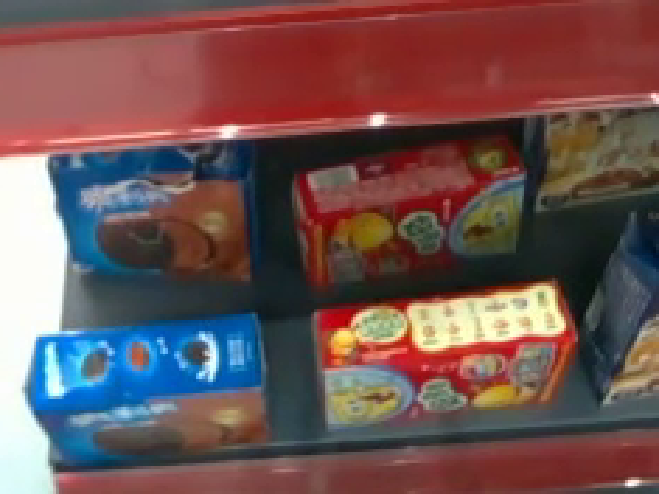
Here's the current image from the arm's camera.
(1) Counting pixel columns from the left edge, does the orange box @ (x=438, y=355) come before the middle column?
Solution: no
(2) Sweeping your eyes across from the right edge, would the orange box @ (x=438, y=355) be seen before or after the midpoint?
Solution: before
